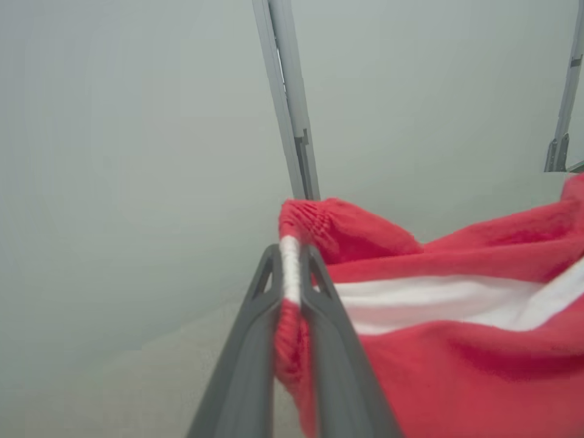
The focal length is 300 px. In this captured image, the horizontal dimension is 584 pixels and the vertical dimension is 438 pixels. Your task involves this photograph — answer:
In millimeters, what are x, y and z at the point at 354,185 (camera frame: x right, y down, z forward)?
(160, -83, 764)

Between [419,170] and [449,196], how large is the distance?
0.578 feet

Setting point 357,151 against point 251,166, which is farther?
point 357,151

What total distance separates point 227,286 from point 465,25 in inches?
33.97

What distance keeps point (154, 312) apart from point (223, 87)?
478mm

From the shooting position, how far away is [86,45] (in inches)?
17.51

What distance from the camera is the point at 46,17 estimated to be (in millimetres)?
413

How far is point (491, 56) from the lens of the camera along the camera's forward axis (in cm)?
78.6

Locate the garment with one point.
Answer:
[485, 340]

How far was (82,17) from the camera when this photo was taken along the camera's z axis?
0.431 meters

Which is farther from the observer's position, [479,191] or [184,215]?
[479,191]

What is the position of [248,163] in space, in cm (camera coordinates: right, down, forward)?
(-8.8, -11.3, 62.0)

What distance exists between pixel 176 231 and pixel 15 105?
316 mm

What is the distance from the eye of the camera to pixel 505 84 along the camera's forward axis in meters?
0.845

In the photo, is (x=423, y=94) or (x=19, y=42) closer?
(x=19, y=42)

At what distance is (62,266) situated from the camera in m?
0.535

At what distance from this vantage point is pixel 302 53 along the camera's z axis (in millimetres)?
591

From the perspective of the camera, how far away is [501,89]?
0.845 meters
